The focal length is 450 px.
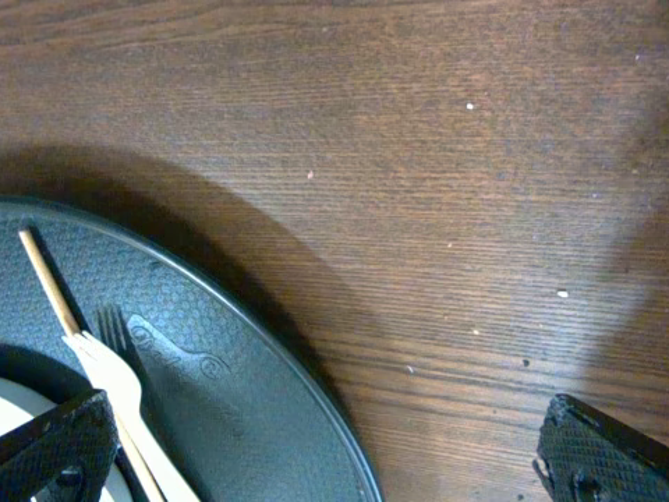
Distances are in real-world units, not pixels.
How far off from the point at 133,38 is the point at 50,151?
7.6cm

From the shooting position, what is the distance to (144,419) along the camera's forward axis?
0.264m

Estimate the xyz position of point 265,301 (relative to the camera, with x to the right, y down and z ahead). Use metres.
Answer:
(-0.033, 0.024, 0.214)

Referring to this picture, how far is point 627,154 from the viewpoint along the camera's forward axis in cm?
15.1

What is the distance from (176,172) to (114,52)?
0.056 m

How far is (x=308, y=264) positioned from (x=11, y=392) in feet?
0.690

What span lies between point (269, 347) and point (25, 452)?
0.460 feet

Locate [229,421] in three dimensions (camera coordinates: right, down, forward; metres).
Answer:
(-0.057, 0.093, 0.245)

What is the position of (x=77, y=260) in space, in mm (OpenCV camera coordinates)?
(-135, 5, 235)

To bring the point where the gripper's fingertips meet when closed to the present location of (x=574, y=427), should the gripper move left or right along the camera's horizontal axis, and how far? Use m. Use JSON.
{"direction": "right", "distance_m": 0.046}

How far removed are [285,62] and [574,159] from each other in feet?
0.363

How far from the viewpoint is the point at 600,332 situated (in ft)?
0.572

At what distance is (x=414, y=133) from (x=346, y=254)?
5.8 centimetres

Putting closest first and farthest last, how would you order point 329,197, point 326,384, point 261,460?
point 329,197, point 326,384, point 261,460

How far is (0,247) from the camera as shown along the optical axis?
0.247 meters

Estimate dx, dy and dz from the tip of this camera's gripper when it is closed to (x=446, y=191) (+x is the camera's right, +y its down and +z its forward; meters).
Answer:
(0.044, -0.057, 0.077)

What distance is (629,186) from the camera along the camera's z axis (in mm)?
154

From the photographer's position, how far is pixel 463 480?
0.718 ft

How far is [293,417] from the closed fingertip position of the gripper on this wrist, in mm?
146

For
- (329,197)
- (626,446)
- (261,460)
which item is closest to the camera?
(626,446)

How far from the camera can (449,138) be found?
0.165m

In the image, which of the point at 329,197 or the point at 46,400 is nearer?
the point at 329,197

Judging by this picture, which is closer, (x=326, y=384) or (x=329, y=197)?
(x=329, y=197)

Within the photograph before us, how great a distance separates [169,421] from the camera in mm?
259

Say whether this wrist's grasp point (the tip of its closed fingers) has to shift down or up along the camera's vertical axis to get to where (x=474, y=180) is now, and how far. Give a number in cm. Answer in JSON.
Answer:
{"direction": "up", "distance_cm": 6.1}

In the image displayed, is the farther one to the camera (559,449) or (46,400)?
(46,400)

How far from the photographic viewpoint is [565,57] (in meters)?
0.146
